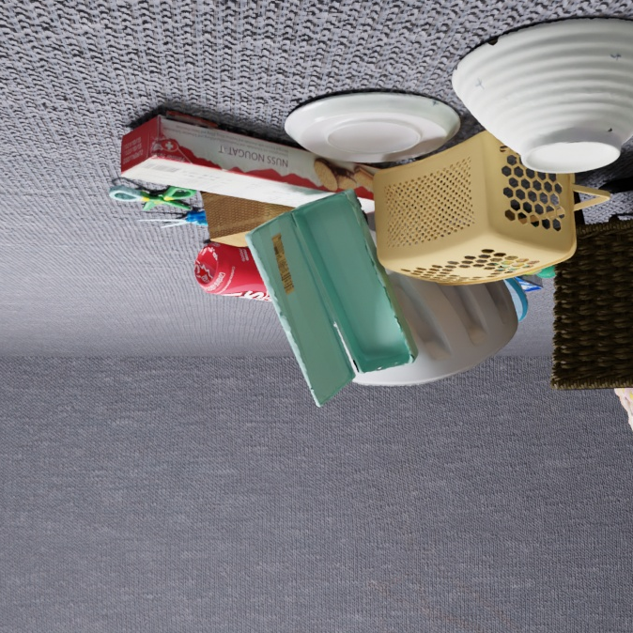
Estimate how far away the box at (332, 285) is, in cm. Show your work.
Endpoints: (296, 208), (365, 374)
True span ≈ 17.5 cm
Span in pixels = √((365 - 296)² + (374 - 208)²) = 180 px
Focal length ≈ 860 px
Depth = focal length × true span / span in pixels = 860 × 17.5 / 180 = 83.6 cm
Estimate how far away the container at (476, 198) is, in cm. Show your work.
Endpoints: (376, 242), (610, 194)
True span ≈ 22.9 cm
Span in pixels = √((610 - 376)² + (242 - 194)²) = 239 px
Depth = focal length × true span / span in pixels = 860 × 22.9 / 239 = 82.4 cm
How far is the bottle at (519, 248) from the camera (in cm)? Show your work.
Endpoints: (476, 242), (564, 242)
True span ≈ 11.6 cm
Span in pixels = 564 - 476 = 88 px
Depth = focal length × true span / span in pixels = 860 × 11.6 / 88 = 113.4 cm
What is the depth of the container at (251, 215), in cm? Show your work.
Endpoints: (201, 193), (292, 209)
True span ≈ 10.0 cm
Span in pixels = √((292 - 201)² + (209 - 193)²) = 92 px
Depth = focal length × true span / span in pixels = 860 × 10.0 / 92 = 93.5 cm
